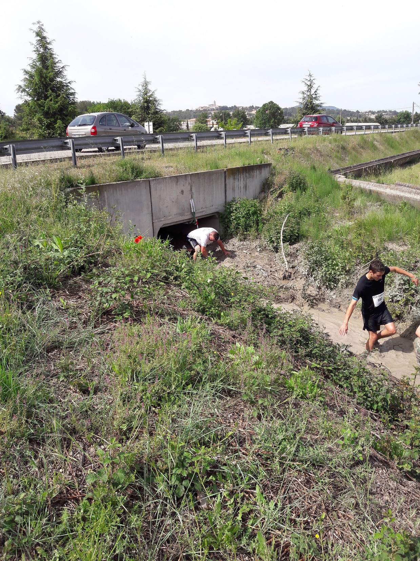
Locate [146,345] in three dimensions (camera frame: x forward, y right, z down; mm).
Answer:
(3688, -631, 653)

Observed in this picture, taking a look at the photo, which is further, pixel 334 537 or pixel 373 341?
pixel 373 341

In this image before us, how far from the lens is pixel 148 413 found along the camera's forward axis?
309 centimetres

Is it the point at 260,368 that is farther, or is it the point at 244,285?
the point at 244,285

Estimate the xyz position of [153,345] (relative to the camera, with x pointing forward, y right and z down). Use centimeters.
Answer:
(371, -57, 66)

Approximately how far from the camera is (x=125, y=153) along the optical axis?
12648 mm

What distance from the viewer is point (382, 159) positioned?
22.8 metres

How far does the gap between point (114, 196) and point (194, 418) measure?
24.6 ft

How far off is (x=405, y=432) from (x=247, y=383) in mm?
1794

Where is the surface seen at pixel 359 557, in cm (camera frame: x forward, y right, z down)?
(238, 97, 179)

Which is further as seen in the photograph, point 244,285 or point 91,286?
point 244,285

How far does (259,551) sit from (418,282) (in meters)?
6.26

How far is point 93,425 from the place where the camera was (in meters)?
2.91

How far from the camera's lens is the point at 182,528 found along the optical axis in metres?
2.41

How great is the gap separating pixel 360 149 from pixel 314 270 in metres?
17.6

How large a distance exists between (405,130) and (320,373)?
41877 mm

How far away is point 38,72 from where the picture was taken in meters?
29.1

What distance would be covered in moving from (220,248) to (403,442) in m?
9.12

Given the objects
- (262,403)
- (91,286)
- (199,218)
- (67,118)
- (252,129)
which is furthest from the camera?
(67,118)

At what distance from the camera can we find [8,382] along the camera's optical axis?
2990mm

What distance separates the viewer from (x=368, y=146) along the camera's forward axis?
84.0ft

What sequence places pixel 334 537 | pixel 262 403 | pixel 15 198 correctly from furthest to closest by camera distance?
1. pixel 15 198
2. pixel 262 403
3. pixel 334 537

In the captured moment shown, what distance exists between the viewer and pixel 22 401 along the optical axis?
2.92 m
